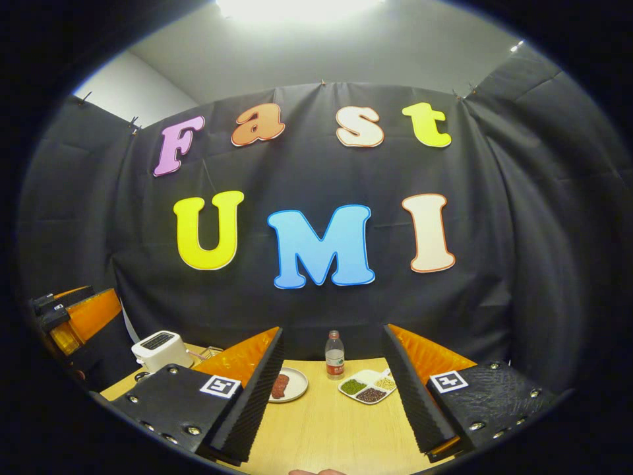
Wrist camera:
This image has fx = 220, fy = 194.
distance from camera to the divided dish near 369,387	18.8 in
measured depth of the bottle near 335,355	22.1 in
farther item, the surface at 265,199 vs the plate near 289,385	The surface at 265,199
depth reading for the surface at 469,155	25.6 in
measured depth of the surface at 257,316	27.9 in
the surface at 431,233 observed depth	25.8 in
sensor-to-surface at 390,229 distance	27.2 in
